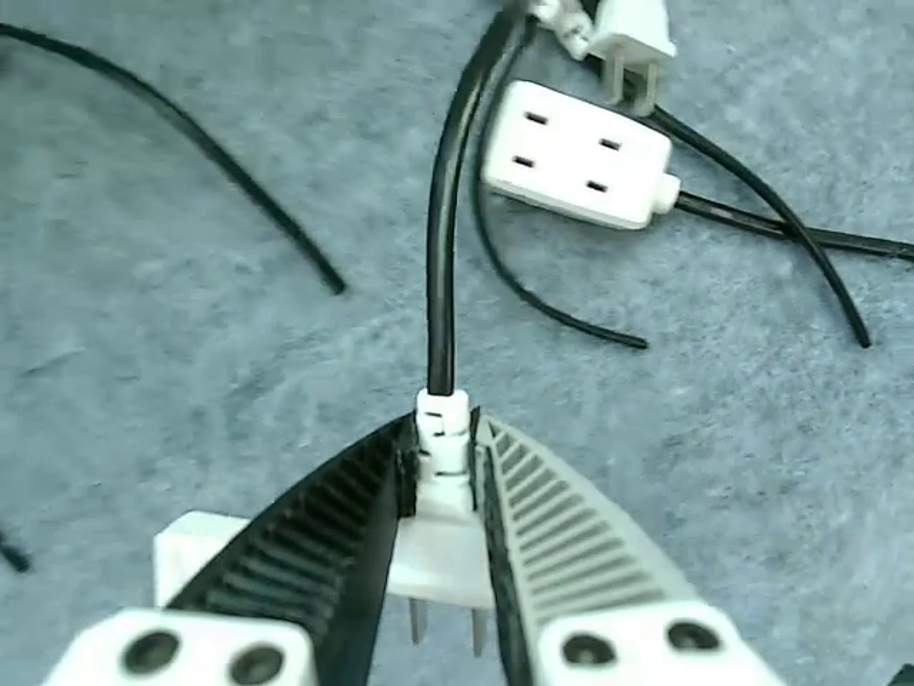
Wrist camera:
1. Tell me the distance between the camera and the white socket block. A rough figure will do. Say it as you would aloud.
eighteen centimetres
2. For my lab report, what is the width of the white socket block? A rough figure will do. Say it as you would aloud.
three centimetres
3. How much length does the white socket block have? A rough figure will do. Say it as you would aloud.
six centimetres
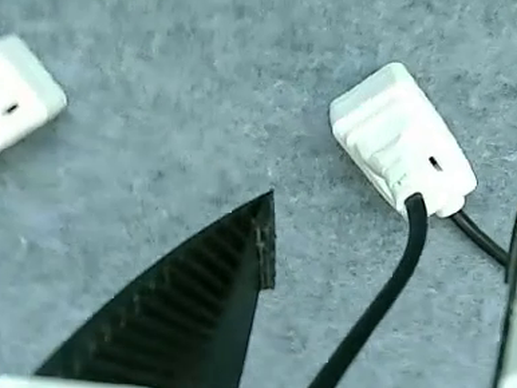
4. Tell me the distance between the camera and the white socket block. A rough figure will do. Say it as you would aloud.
nineteen centimetres
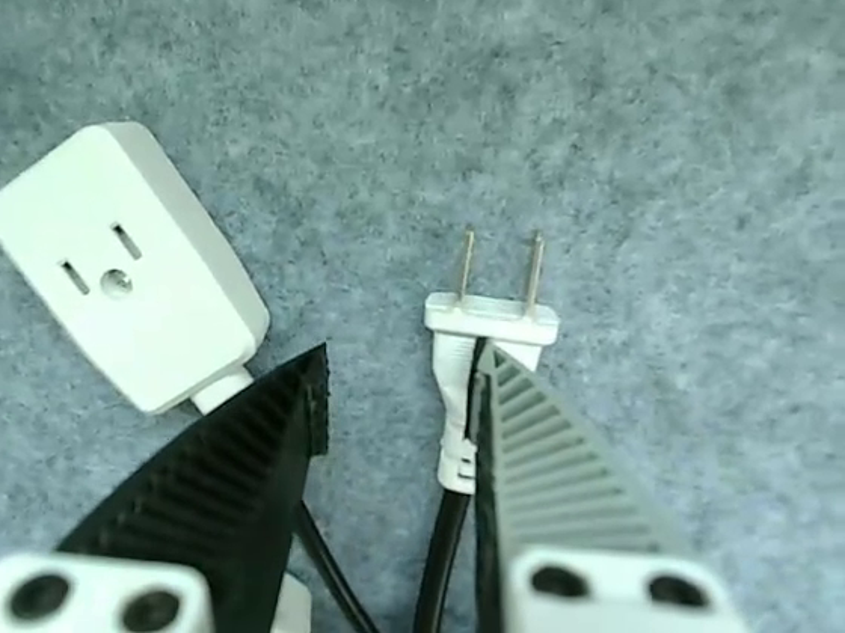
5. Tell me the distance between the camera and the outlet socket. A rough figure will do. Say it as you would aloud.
twelve centimetres
